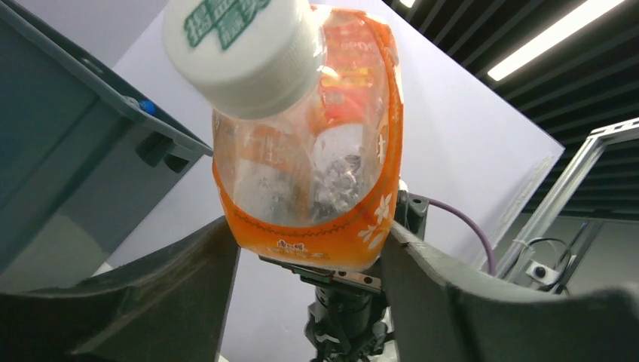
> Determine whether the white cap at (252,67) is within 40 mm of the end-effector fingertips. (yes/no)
No.
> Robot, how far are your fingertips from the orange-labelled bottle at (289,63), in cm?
8.9 cm.
